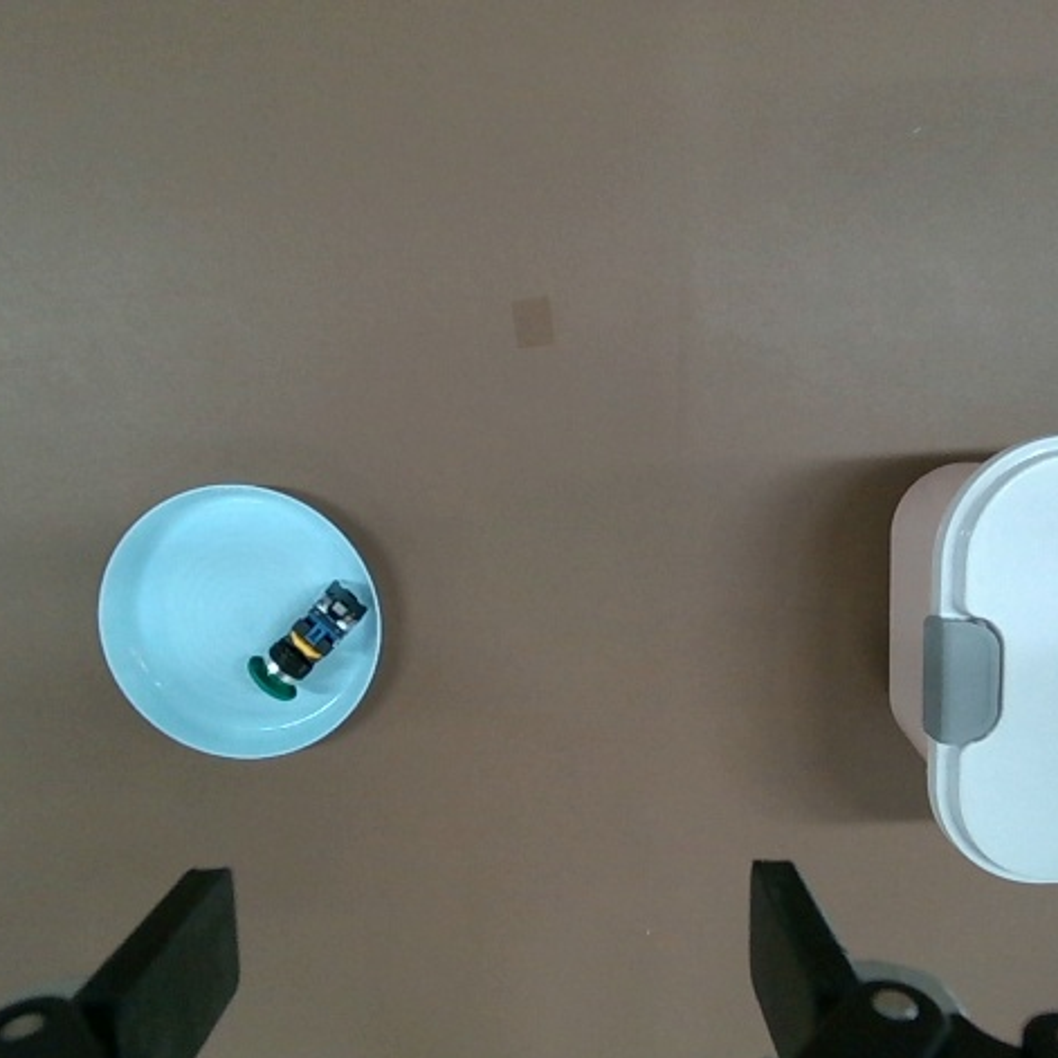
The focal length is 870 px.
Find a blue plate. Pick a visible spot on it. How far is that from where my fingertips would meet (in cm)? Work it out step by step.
Where the fingertips would meet: at (498, 878), depth ≈ 16.4 cm
Blue plate: at (214, 573), depth ≈ 58.1 cm
Ahead = object depth − fingertip depth = 58.1 − 16.4 = 41.7 cm
Right of the fingertips ≈ -21.6 cm
Down from the fingertips ≈ -4.6 cm
Total distance = √(ahead² + right² + down²) = √(41.7² + (-21.6)² + (-4.6)²) = 47.2 cm
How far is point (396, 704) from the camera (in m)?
0.599
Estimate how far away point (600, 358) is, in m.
0.562
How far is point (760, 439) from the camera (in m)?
0.571
